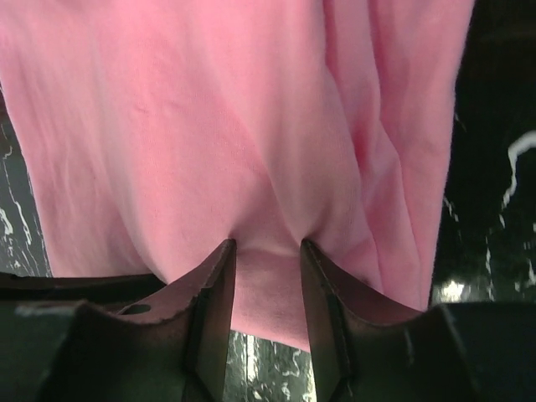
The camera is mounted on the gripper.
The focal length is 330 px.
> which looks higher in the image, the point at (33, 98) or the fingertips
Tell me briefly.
In the image, the point at (33, 98) appears higher than the fingertips.
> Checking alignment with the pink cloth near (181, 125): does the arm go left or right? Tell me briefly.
Hmm, left.
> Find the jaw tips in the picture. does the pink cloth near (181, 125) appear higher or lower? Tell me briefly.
The pink cloth near (181, 125) is higher in the picture.
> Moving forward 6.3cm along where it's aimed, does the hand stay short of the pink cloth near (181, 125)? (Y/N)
N
